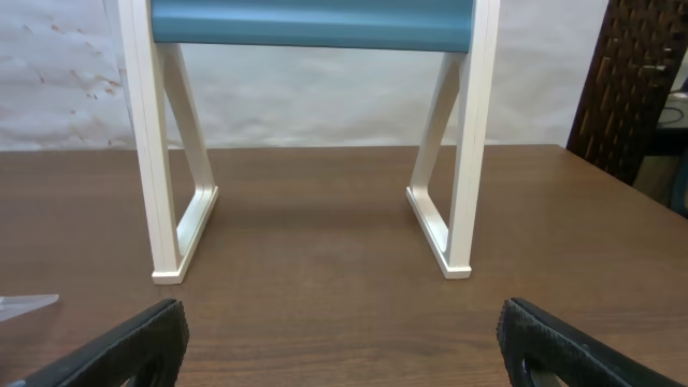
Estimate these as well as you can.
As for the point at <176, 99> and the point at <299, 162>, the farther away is the point at <299, 162>.
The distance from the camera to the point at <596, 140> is 721 mm.
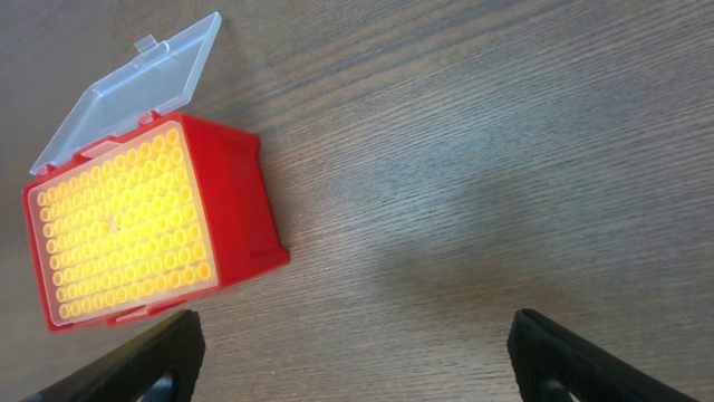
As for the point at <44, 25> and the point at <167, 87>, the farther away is the point at <44, 25>.
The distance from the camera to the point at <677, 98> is 152 mm.
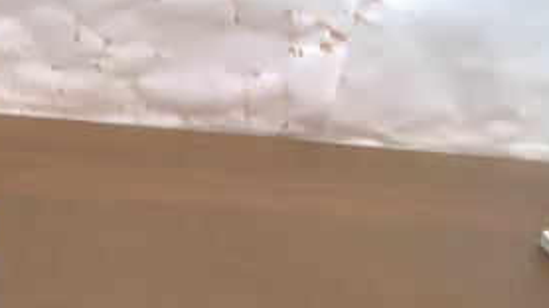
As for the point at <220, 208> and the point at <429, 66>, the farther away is the point at <429, 66>.
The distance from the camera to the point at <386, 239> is 525 mm.
